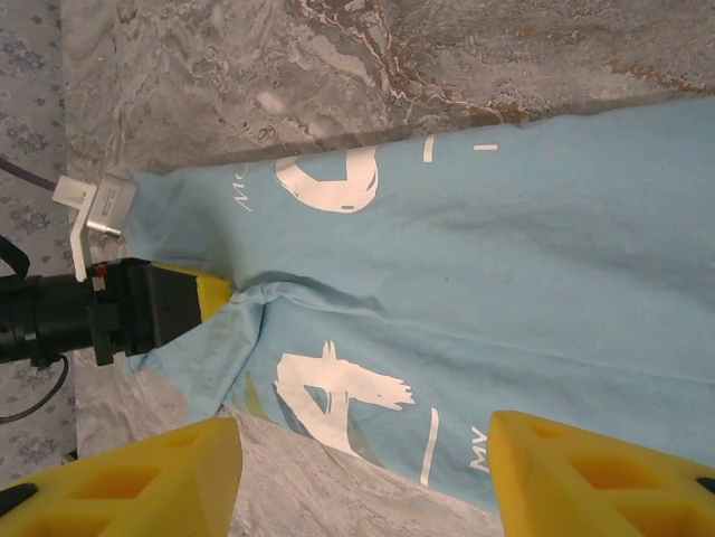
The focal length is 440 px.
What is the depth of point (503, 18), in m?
0.228
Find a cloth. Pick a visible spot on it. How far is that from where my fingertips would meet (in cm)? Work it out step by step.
Where the fingertips would meet: at (363, 434), depth ≈ 9.3 cm
Cloth: at (430, 284), depth ≈ 26.0 cm
Ahead = object depth − fingertip depth = 26.0 − 9.3 = 16.7 cm
Right of the fingertips ≈ 4.2 cm
Down from the fingertips ≈ -2.6 cm
Total distance = √(ahead² + right² + down²) = √(16.7² + 4.2² + (-2.6)²) = 17.4 cm
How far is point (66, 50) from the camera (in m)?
0.591
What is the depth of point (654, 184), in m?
0.190
